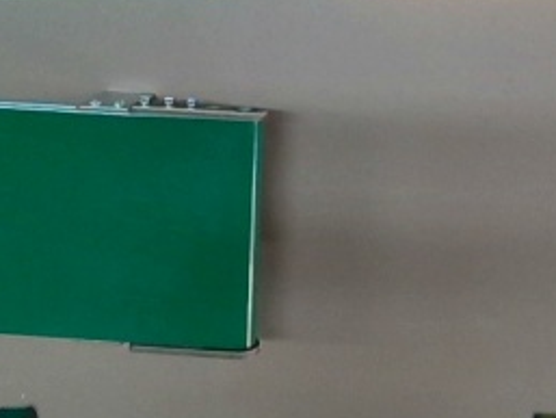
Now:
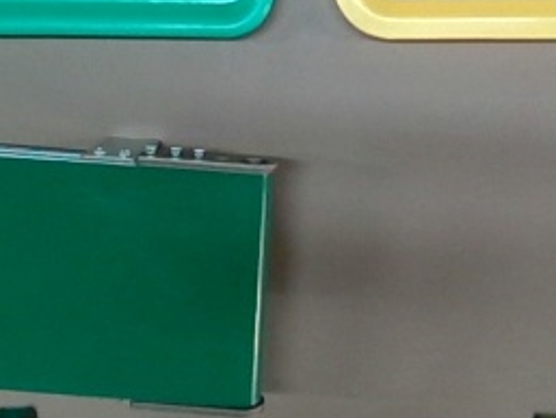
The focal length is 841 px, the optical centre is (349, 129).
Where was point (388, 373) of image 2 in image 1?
[380, 318]
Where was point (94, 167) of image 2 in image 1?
[88, 117]
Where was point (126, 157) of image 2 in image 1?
[120, 106]
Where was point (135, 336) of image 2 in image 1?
[132, 281]
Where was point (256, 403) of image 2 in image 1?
[251, 346]
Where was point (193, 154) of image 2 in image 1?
[186, 103]
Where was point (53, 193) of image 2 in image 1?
[50, 143]
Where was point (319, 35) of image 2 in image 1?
out of view
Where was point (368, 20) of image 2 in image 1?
out of view
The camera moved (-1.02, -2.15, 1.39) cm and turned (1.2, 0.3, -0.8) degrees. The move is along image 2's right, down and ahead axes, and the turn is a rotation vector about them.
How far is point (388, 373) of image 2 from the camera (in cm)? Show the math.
In image 1: (380, 318)
Lens distortion: small
Corrected for the turn = (380, 318) rotated by (-1.2, -0.3, 0.8) degrees = (373, 337)
Parallax in y = 337 - 373 = -36 px
Pixels from centre = 337 - 129 = 208 px
Depth = (focal length · move down - pixels from centre · move ahead) / parallax = (841 · (-2.15) - 208 · 1.39) / (-36) = (-1808.15 - 289.12) / (-36) = -2097.27 / (-36) = 58.3 cm
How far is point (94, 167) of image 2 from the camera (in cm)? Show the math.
In image 1: (88, 117)
Lens distortion: small
Corrected for the turn = (88, 117) rotated by (-1.2, -0.3, 0.8) degrees = (83, 131)
Parallax in y = 131 - 167 = -36 px
Pixels from centre = 131 - 129 = 2 px
Depth = (focal length · move down - pixels from centre · move ahead) / parallax = (841 · (-2.15) - 2 · 1.39) / (-36) = (-1808.15 - 2.78) / (-36) = -1810.93 / (-36) = 50.3 cm
